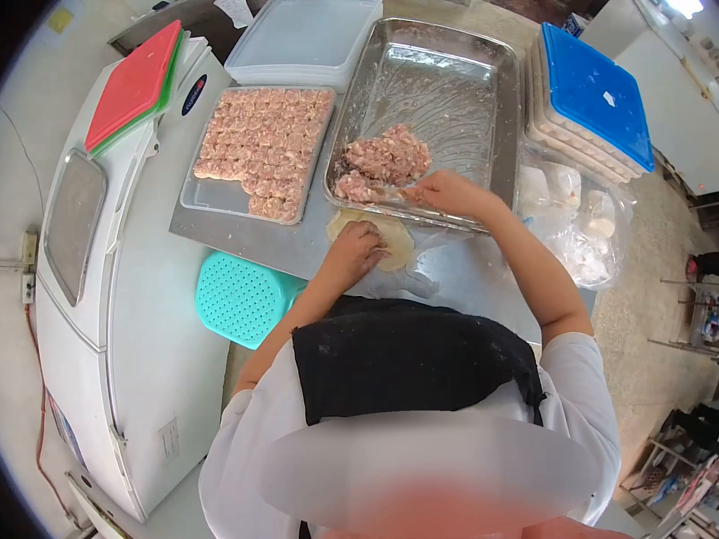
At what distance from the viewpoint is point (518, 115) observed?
40.4 centimetres

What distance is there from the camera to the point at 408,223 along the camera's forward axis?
19.54 inches

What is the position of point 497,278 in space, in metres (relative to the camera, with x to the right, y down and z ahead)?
(0.264, 0.016, 0.486)

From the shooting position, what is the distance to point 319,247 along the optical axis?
0.526 meters

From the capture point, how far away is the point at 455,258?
0.493 meters

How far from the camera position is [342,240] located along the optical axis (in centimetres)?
43.4

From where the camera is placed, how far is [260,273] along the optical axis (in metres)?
0.777

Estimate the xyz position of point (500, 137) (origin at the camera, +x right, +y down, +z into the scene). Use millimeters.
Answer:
(274, -265, 451)

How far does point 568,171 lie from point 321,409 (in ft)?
1.862

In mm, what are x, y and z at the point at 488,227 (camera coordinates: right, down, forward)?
(174, -58, 346)

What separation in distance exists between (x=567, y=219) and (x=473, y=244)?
0.187 metres

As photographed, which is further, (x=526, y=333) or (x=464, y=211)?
(x=526, y=333)

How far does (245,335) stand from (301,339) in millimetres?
601

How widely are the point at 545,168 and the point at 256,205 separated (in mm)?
563

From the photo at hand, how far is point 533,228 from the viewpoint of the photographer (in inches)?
15.42

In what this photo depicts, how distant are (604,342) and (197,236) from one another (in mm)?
2020

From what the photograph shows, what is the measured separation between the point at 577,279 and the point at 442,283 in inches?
10.75

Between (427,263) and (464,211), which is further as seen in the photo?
(427,263)

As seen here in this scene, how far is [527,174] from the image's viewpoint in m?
0.401

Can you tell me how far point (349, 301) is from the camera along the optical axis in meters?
0.484
